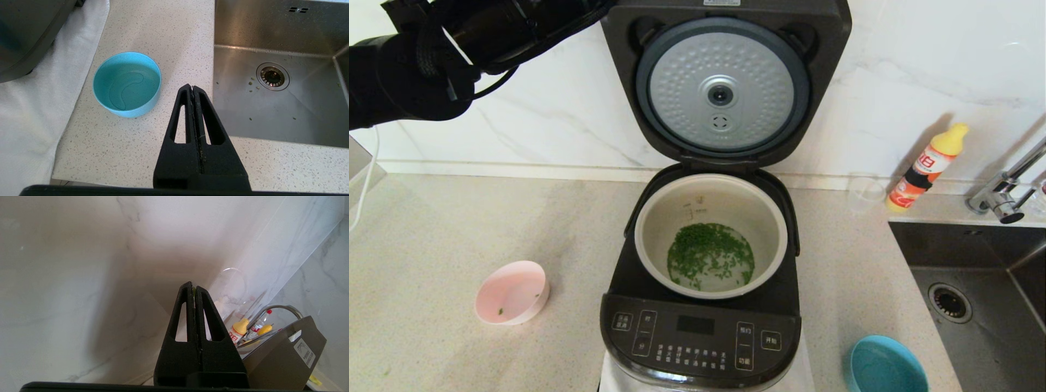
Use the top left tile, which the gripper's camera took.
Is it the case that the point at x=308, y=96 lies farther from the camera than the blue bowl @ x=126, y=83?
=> yes
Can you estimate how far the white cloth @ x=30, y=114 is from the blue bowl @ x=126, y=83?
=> 18.1 cm
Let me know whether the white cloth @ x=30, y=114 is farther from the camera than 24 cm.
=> yes
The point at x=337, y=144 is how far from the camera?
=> 55.4 cm
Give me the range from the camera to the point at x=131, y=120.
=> 31.9 cm
